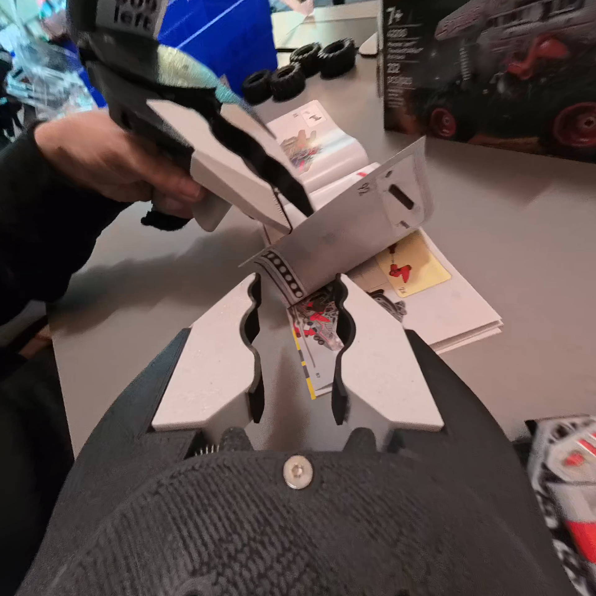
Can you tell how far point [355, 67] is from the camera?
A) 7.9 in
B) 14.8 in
B
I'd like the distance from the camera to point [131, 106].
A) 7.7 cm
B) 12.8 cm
B
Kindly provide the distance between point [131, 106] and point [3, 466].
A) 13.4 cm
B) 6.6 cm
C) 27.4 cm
C
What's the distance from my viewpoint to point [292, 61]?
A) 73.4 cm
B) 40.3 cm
B
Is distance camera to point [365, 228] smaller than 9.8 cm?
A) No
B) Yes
A
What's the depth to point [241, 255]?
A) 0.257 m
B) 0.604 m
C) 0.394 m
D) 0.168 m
A
